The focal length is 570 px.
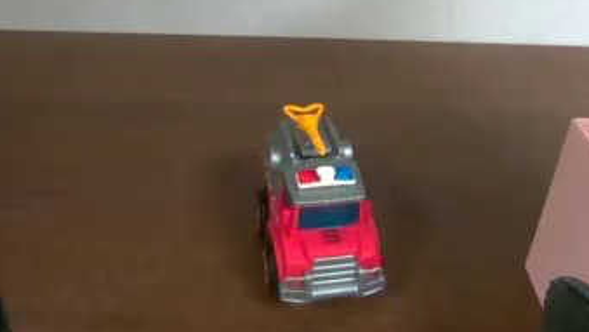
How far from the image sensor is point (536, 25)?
1.946 ft

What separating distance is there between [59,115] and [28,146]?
0.155 ft

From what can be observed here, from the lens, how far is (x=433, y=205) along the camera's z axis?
0.383m

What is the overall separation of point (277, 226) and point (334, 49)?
32.3 cm

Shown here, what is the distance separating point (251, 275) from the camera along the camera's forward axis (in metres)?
0.330

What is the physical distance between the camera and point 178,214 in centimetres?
37.1

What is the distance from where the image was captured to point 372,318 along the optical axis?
30.7 cm

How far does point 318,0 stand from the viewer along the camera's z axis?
0.589m

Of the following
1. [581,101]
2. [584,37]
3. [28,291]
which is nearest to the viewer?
[28,291]

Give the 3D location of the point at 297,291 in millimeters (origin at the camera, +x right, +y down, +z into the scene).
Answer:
(1, 63, 296)

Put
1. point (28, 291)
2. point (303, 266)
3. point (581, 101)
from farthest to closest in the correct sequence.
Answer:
point (581, 101) → point (28, 291) → point (303, 266)

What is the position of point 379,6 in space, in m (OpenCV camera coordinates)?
(0.090, -0.170, 0.589)

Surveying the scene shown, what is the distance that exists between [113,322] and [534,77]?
0.437 meters

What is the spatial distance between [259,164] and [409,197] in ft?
0.359

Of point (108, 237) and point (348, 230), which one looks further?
point (108, 237)

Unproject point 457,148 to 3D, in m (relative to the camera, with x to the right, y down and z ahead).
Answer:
(0.126, -0.014, 0.441)

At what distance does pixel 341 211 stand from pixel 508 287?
0.108 metres

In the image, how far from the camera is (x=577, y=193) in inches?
11.42

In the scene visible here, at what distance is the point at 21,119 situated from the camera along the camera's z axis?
18.19 inches

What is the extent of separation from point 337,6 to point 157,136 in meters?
0.259

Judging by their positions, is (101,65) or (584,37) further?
(584,37)

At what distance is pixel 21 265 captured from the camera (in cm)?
33.1

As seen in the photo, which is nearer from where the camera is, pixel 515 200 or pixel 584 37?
pixel 515 200
